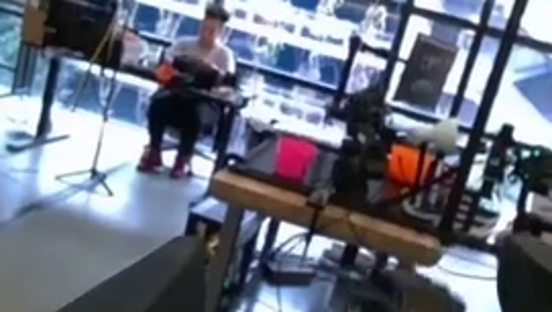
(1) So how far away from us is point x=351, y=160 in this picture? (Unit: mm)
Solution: About 2416 mm
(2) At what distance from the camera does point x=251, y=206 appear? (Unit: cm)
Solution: About 217.5 cm
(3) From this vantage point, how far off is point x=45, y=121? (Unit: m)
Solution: About 4.647 m
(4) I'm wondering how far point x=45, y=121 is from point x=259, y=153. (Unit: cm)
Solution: About 274.3 cm
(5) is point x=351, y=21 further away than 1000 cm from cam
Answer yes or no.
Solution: No
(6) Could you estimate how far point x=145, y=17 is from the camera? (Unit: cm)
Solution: About 472.1 cm
